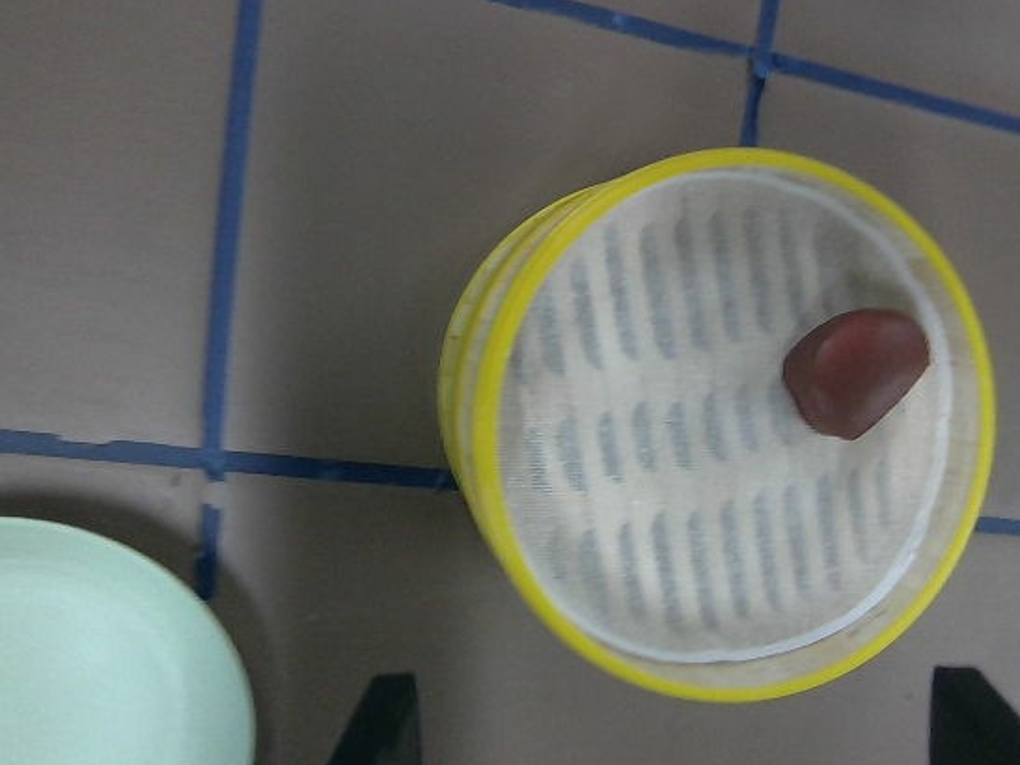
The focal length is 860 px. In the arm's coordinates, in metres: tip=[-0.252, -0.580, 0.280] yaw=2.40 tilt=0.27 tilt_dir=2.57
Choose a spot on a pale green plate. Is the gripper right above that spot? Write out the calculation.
Pale green plate: pixel (125, 706)
Going straight down, the gripper lands at: (506, 500)
Offset right in the image ≈ -0.167 m
Offset up in the image ≈ -0.102 m
Image right, in the arm's axes = (cos(yaw), sin(yaw)) = (cos(2.40), sin(2.40)) = (-0.737, 0.675)
Image up, in the arm's axes = (-sin(yaw), cos(yaw)) = (-0.675, -0.737)
Move = offset right × image right + offset up × image up = -0.167 × (-0.737, 0.675) + (-0.102) × (-0.675, -0.737) = (0.192, -0.038) m
New position = tip + move = (-0.252, -0.580) + (0.192, -0.038) = (-0.060, -0.618) m
Length of the move = √(0.192² + (-0.038)²) = 0.196 m
Lined up (within 0.02 m)? 0.196 ≥ 0.02, so no
